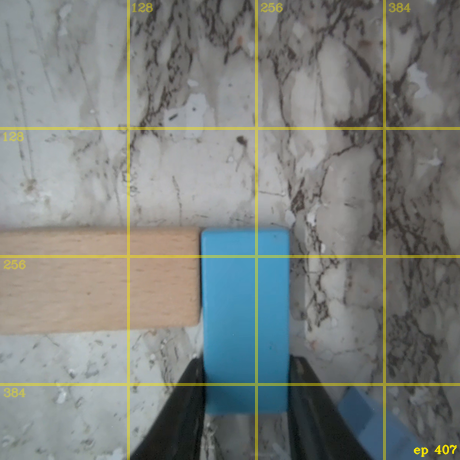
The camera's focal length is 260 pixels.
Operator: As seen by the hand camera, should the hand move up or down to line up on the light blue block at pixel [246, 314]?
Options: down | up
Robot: up
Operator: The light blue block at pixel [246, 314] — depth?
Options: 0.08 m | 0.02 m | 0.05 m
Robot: 0.08 m
